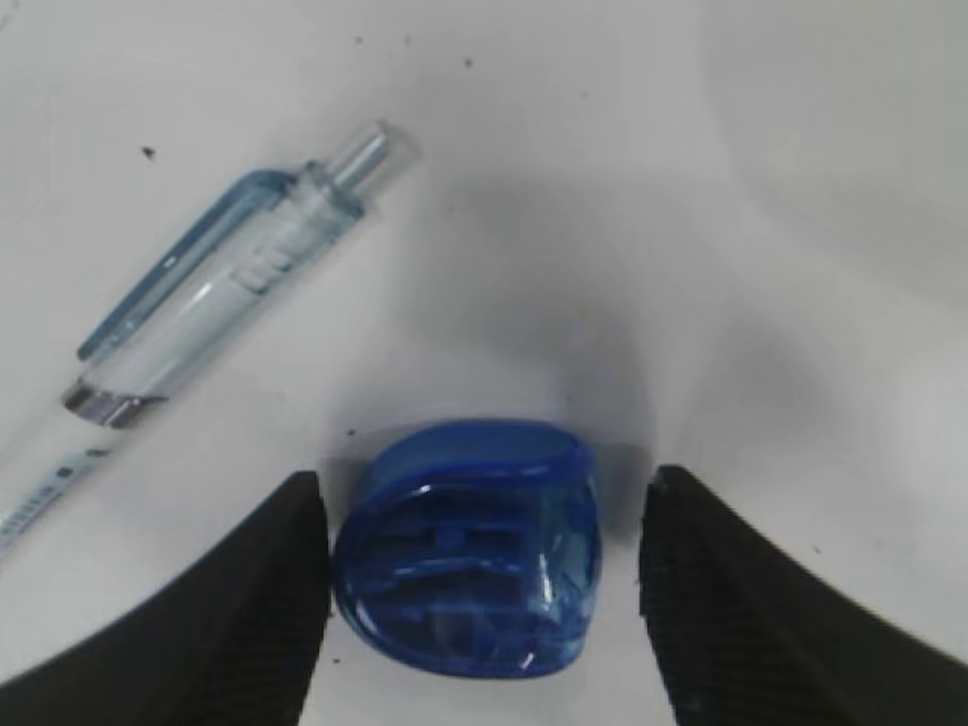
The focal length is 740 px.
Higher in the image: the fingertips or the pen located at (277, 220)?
the pen located at (277, 220)

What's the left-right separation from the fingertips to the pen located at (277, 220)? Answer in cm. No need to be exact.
left by 3 cm

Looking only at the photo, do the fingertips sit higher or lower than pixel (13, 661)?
higher

